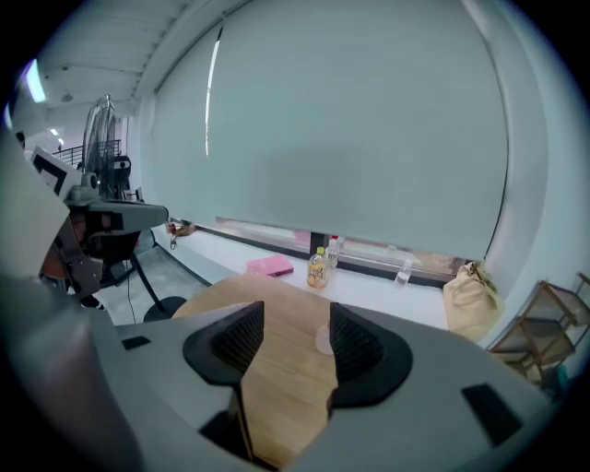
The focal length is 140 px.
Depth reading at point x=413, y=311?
47.7 cm

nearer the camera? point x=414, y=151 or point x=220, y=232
Point x=414, y=151

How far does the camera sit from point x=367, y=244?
89.6 cm

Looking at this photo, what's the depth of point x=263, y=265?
76.2 cm

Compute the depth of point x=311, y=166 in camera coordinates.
60.2 cm

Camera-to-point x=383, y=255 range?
79.6 cm

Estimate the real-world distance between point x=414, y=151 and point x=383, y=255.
61.0 cm

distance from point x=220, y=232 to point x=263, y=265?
68.5 cm

